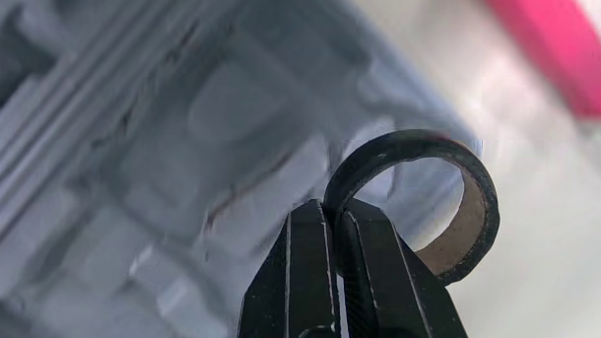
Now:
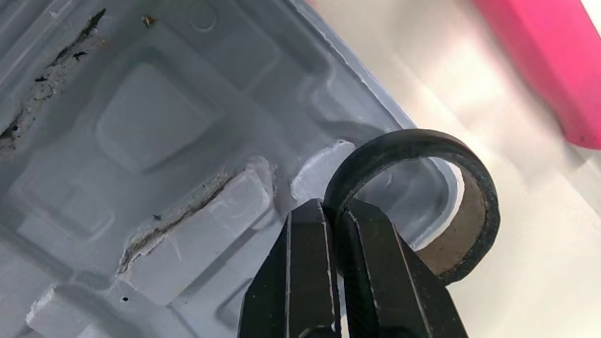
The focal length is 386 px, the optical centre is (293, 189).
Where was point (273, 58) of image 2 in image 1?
[326, 53]
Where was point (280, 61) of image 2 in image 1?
[331, 55]
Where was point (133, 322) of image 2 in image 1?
[212, 275]
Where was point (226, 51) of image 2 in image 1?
[288, 49]
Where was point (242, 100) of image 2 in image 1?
[301, 87]
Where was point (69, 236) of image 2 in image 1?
[163, 204]
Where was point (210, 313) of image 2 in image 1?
hidden
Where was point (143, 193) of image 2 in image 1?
[222, 166]
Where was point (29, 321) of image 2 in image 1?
[131, 275]
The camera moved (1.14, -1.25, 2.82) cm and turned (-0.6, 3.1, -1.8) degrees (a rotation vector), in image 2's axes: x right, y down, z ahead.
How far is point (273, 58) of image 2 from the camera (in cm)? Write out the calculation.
Match in image 1: (326, 53)
Lens distortion: small
Without the rotation = (326, 53) rotated by (0.6, -3.1, 1.8) degrees = (309, 50)
Parallax in x = 309 - 273 = 36 px
Pixels from centre = 309 - 293 = 16 px
Depth = (focal length * move right - pixels from centre * move ahead) / parallax = (386 * 1.14 - 16 * 2.82) / 36 = (440.04 - 45.12) / 36 = 394.92 / 36 = 11.0 cm
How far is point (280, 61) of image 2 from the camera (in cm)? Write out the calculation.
Match in image 1: (331, 55)
Lens distortion: small
Without the rotation = (331, 55) rotated by (0.6, -3.1, 1.8) degrees = (314, 52)
Parallax in x = 314 - 280 = 34 px
Pixels from centre = 314 - 293 = 21 px
Depth = (focal length * move right - pixels from centre * move ahead) / parallax = (386 * 1.14 - 21 * 2.82) / 34 = (440.04 - 59.22) / 34 = 380.82 / 34 = 11.2 cm
